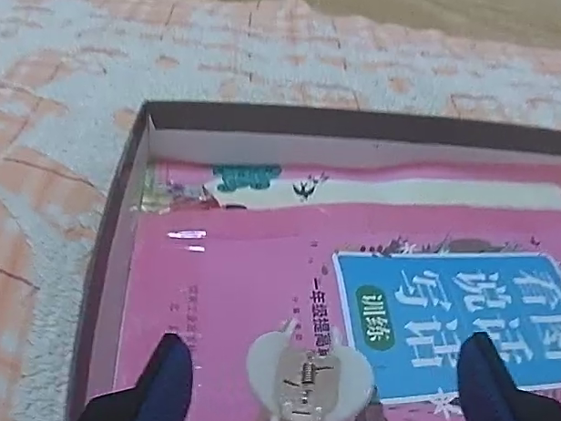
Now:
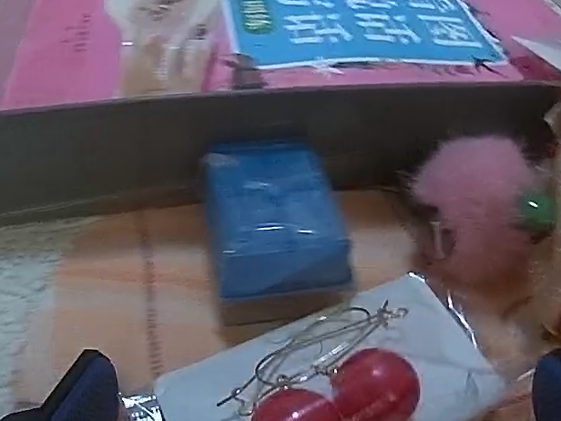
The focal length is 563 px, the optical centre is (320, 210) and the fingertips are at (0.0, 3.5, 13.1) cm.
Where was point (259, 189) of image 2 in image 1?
out of view
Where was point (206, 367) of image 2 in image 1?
out of view
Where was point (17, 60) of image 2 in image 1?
[121, 348]
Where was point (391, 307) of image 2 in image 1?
out of view
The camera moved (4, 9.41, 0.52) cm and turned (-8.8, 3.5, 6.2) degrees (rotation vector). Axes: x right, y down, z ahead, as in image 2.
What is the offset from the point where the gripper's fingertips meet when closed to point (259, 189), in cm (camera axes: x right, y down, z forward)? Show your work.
Same point in image 1: out of view, so can't triangulate
Estimated depth ~ 13.3 cm
Right of the camera = (x - centre x) * depth / focal length = (259 - 320) * 13.3 / 563 = -1.4 cm
Down from the camera = (y - centre y) * depth / focal length = (189 - 210) * 13.3 / 563 = -0.5 cm
Offset = (right, down, depth) - fingertips = (-1.4, -0.5, 13.3) - (0.0, 3.5, 13.1) = (-1.4, -4.0, 0.2) cm
Between the fingers? no
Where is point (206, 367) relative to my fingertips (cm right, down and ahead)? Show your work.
Same point in image 1: out of view, so can't triangulate
Estimated depth ~ 11.1 cm
Right of the camera ~ -2.4 cm
Down from the camera ~ 3.2 cm
Offset = (right, down, depth) - fingertips = (-2.4, 3.2, 11.1) - (0.0, 3.5, 13.1) = (-2.4, -0.3, -2.0) cm
Between the fingers? maybe
